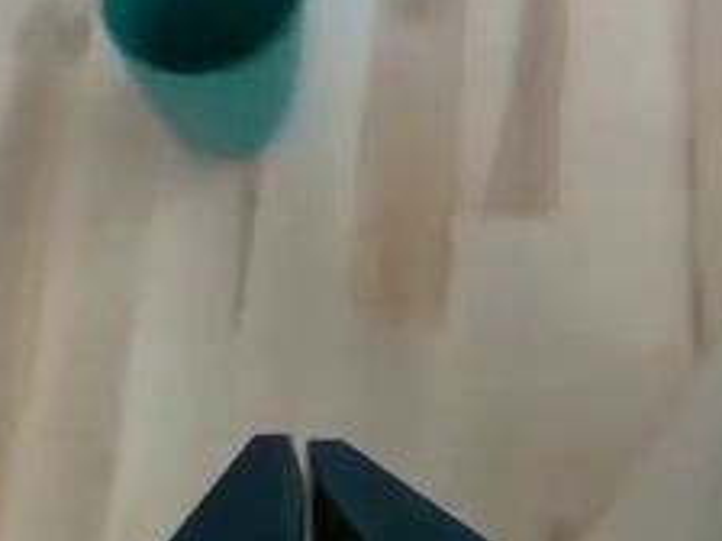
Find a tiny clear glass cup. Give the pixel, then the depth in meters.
not in this picture
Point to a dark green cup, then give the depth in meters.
204,24, 0.448 meters
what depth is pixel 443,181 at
roughly 0.470 meters
